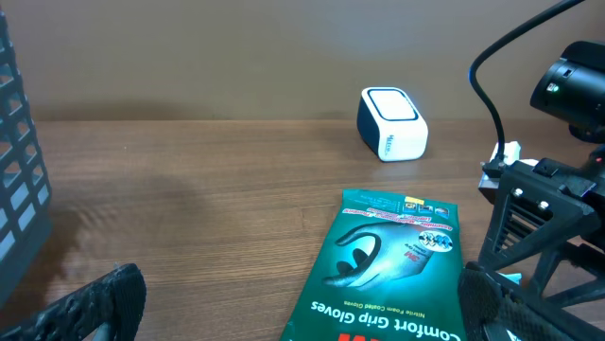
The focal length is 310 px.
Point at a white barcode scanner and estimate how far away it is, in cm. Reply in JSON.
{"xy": [391, 124], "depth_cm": 47.9}
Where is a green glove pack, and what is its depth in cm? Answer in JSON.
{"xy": [379, 296], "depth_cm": 25.6}
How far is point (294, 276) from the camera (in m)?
0.295
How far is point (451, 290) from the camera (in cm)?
25.5
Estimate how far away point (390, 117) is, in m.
0.489
